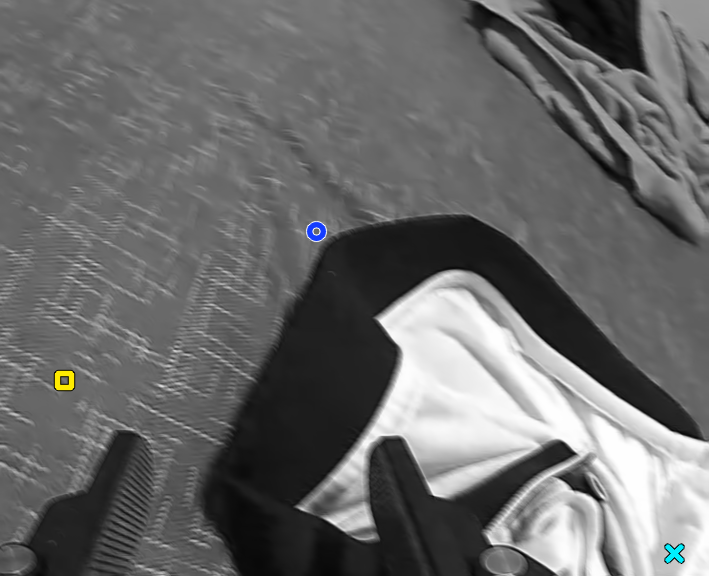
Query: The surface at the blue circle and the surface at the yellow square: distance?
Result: 12.4 cm
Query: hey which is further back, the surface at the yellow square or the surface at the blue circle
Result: the surface at the blue circle
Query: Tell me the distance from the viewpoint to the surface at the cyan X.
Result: 19.6 cm
